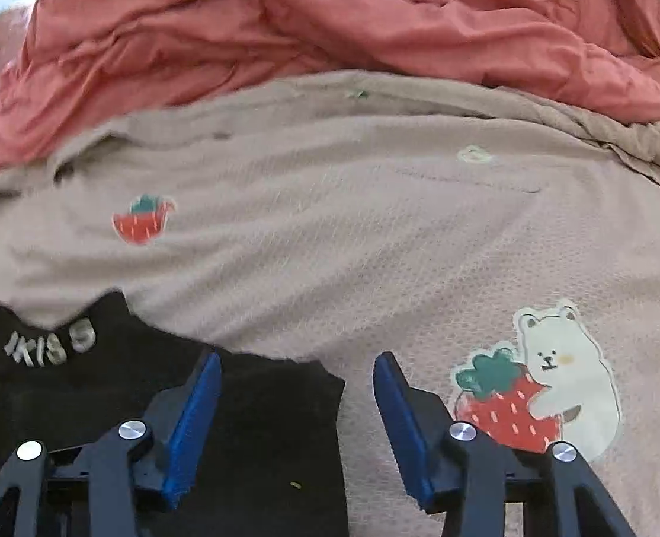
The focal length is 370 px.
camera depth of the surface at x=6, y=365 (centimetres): 17.8
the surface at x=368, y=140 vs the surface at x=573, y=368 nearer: surface at x=573, y=368
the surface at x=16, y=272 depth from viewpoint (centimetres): 24.9
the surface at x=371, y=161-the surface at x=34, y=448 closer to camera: surface at x=34, y=448
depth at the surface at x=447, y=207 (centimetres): 24.4
